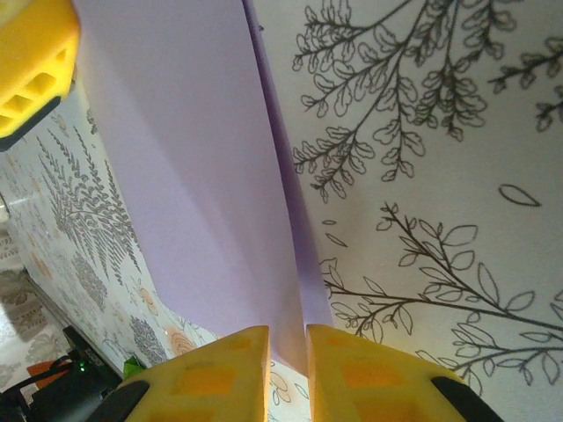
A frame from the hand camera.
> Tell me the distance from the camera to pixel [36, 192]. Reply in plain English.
The image puts pixel [36, 192] at a depth of 0.277 m.
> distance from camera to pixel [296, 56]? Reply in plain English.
By my estimate, pixel [296, 56] is 0.067 m from the camera.
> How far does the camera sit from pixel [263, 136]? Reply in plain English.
The distance from the camera to pixel [263, 136] is 0.082 m.
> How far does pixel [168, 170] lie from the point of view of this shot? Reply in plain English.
Pixel [168, 170] sits 0.117 m from the camera.
